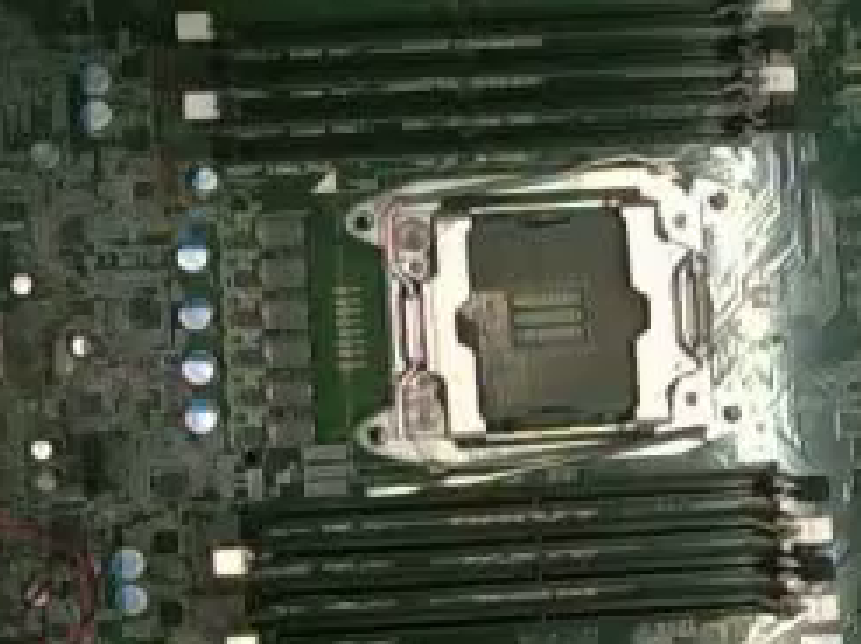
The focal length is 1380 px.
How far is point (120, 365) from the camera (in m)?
0.359
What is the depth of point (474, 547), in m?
0.358
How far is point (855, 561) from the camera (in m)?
0.361
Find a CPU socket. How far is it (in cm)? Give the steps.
Position in the image: (547, 299)
Opposite edges: (395, 322), (706, 307)
Apparent span = √((706 − 395)² + (322 − 307)²) = 311 px
Physical span ≈ 8.1 cm
Depth = focal length × physical span ÷ apparent span = 1380 × 8.1 ÷ 311 = 35.9 cm
